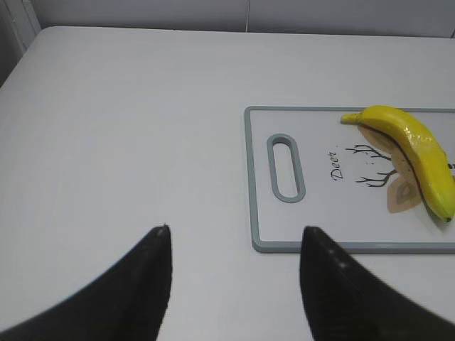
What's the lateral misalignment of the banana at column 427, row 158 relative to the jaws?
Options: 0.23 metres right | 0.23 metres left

0.23 metres right

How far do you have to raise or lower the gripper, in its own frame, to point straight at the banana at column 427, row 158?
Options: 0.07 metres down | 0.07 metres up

0.07 metres down

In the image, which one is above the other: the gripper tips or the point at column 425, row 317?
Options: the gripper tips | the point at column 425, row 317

the gripper tips

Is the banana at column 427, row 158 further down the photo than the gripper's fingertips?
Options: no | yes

no

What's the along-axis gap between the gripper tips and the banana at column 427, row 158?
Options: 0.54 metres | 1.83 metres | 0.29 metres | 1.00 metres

0.29 metres

